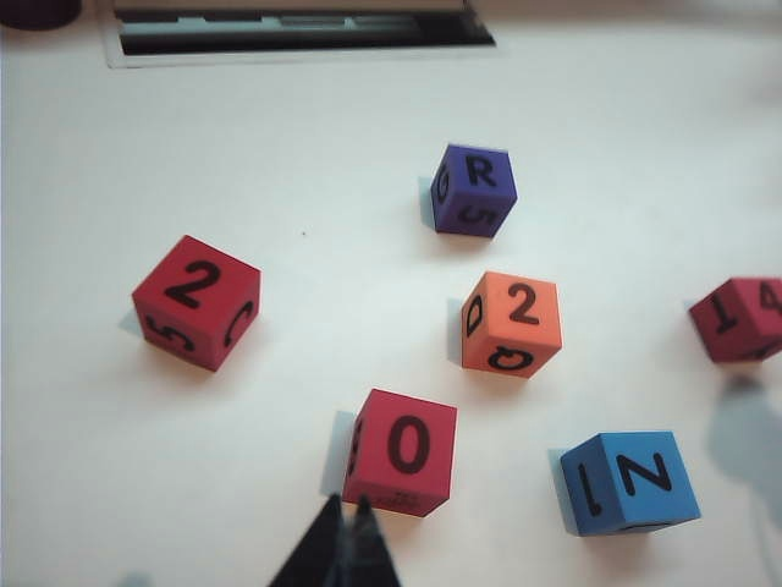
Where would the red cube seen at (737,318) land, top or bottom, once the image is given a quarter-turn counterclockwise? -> top
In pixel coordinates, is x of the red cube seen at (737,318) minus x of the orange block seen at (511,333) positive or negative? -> positive
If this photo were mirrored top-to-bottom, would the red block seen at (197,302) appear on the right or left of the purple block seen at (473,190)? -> left
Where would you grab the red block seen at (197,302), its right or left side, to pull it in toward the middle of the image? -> right
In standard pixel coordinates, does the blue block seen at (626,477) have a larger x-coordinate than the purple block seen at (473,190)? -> yes
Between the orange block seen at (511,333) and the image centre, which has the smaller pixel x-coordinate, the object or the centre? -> the centre
